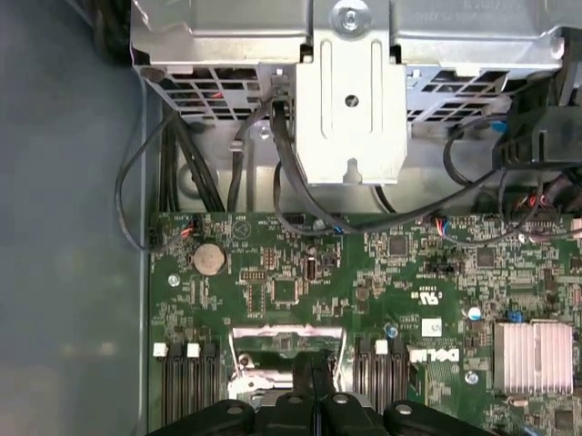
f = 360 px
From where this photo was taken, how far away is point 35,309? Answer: Approximately 13.3 cm.
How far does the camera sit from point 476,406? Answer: It's 23.5 cm away.
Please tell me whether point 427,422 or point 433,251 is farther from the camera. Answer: Probably point 433,251.
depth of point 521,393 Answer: Estimated at 23.5 cm.
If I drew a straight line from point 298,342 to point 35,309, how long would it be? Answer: Somewhere around 15.1 cm.
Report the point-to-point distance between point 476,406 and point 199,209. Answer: 22.9 cm or so.
